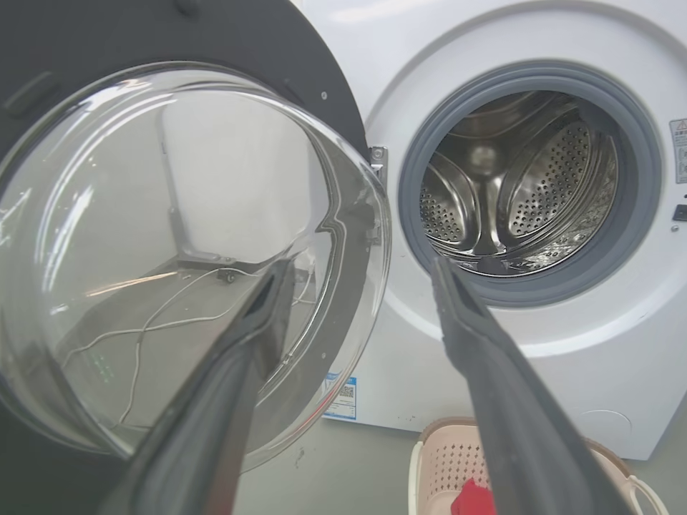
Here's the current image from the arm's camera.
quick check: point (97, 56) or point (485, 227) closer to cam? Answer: point (97, 56)
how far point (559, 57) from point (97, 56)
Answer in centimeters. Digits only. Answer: 44.8
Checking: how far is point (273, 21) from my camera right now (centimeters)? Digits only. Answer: 27.8
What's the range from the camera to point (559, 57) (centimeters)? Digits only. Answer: 38.0
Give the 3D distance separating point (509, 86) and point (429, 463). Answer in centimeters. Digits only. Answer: 54.5
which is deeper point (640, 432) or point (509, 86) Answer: point (640, 432)
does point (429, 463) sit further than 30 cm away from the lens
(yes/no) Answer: Yes
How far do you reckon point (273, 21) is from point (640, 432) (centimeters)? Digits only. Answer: 79.8
